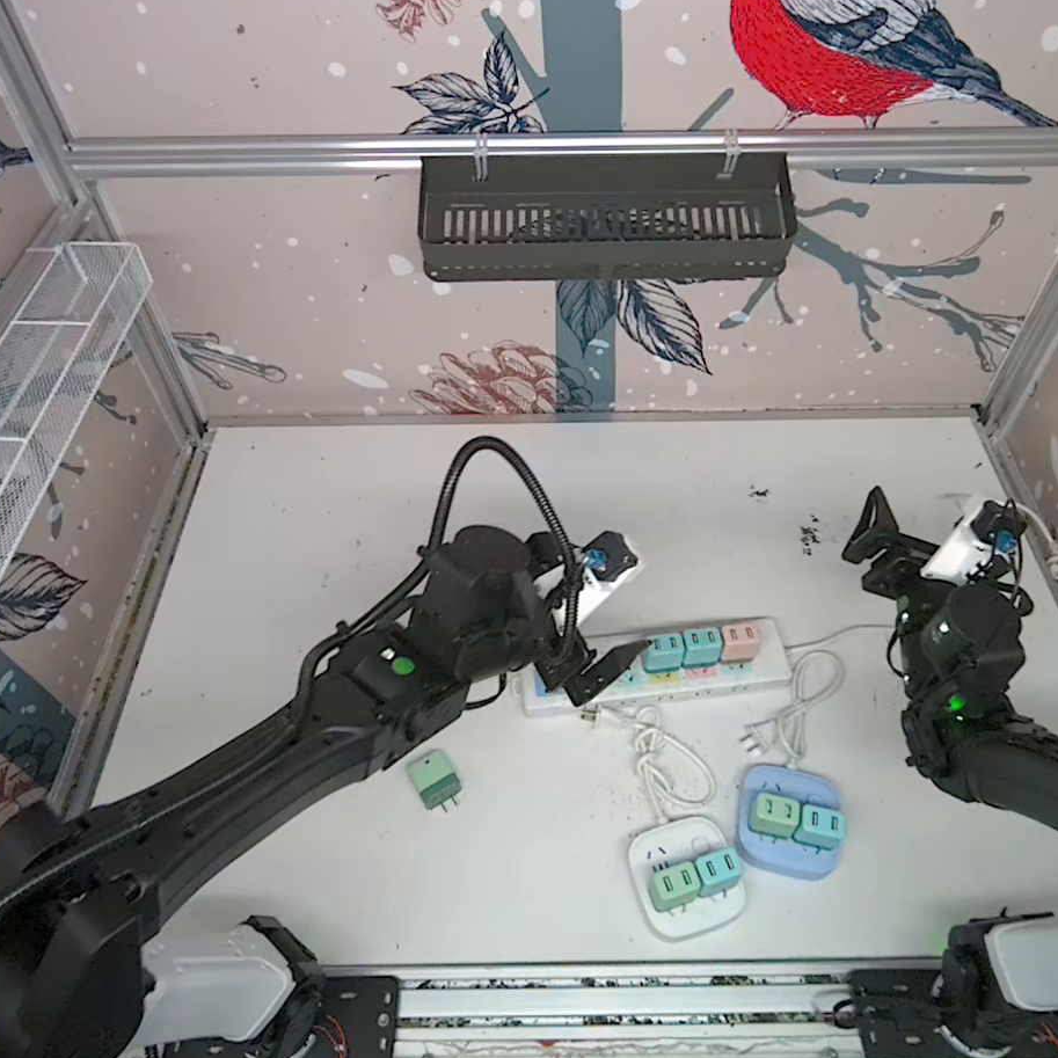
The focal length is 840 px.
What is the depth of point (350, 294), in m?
1.126
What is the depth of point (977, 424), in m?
1.241
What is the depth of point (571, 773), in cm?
89.7
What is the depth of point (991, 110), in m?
0.936
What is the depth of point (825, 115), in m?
0.949
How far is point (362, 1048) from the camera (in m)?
0.736
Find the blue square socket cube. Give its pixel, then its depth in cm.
(759, 855), 82.0 cm
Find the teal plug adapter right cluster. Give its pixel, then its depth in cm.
(719, 872), 76.3 cm
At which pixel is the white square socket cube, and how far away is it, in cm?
(687, 876), 75.9 cm
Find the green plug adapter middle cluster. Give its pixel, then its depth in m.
(673, 887), 0.755 m
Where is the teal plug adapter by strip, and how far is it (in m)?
(823, 827), 0.787 m
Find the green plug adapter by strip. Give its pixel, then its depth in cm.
(772, 814), 79.7 cm
